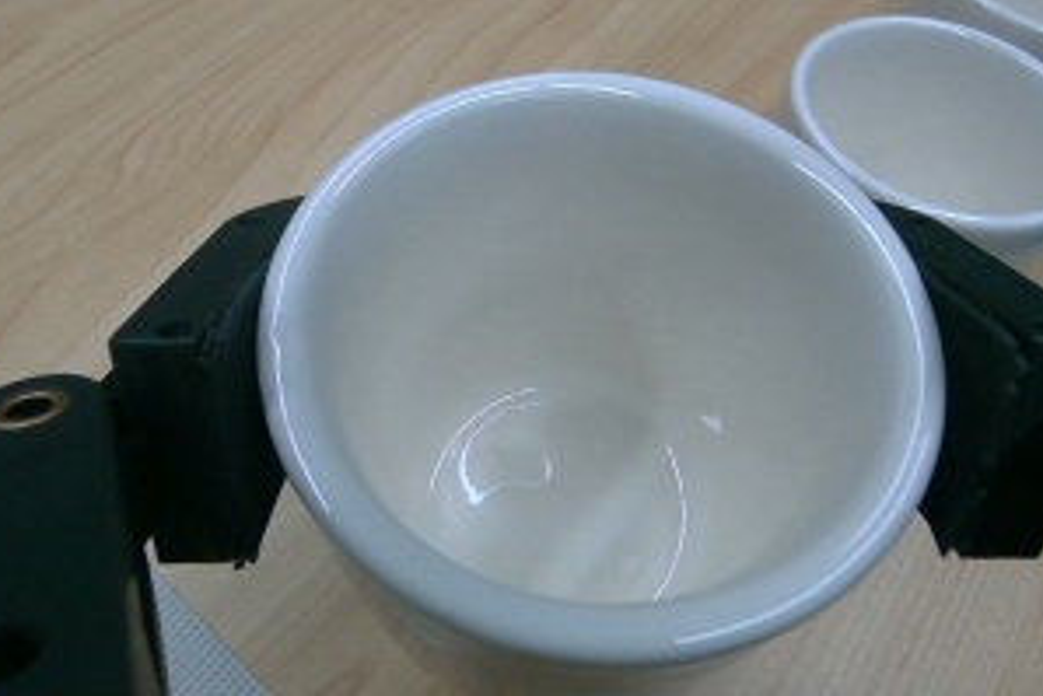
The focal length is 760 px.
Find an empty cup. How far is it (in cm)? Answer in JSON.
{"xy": [596, 379], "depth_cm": 12.4}
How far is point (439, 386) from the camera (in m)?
0.12
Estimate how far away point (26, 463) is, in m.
0.06
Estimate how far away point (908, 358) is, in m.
0.08
